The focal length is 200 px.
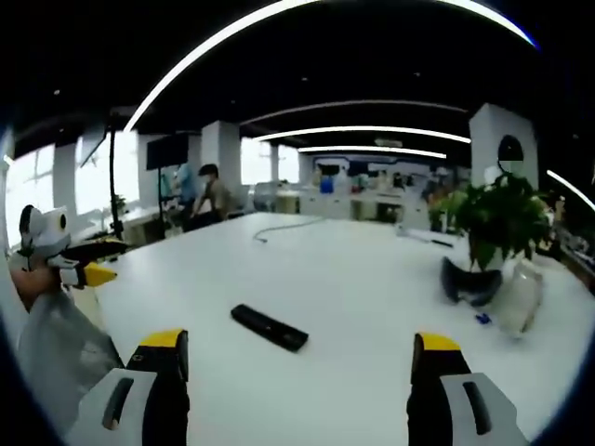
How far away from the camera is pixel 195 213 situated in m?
2.317

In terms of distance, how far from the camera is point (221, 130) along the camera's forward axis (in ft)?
11.153

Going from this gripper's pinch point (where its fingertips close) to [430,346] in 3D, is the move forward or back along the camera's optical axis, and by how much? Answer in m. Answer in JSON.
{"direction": "back", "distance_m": 0.053}

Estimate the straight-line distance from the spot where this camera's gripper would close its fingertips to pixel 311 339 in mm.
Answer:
192

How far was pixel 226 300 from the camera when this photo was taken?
385 mm

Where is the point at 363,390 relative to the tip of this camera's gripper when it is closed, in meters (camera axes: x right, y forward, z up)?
(0.071, 0.058, -0.138)

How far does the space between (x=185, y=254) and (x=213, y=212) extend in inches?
72.00

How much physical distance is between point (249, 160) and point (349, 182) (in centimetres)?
298.6

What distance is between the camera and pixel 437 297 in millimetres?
361

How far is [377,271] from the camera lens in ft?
1.671

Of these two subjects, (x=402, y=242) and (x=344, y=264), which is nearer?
(x=344, y=264)

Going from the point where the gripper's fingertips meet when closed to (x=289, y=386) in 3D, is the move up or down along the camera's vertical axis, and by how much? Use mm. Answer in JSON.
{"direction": "down", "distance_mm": 134}

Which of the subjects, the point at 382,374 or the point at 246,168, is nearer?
the point at 382,374

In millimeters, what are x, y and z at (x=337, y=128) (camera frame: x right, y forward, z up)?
(1029, 4591, 2943)

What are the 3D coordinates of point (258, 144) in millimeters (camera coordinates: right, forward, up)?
(-1143, 5166, 2742)

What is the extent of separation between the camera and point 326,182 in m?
3.387

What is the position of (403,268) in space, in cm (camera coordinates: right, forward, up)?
(31.3, 52.7, -8.7)

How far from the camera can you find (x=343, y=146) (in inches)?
215.37

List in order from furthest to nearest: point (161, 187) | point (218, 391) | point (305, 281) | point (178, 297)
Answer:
point (161, 187), point (305, 281), point (178, 297), point (218, 391)

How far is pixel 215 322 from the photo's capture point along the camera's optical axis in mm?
315

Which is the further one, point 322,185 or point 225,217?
point 322,185

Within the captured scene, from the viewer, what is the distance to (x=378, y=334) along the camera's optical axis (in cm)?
28.7

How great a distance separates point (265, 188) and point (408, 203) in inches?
90.19

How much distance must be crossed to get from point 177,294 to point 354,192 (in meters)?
3.626

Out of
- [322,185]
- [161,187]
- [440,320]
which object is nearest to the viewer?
[440,320]

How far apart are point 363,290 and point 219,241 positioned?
61.0 cm

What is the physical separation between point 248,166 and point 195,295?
5140mm
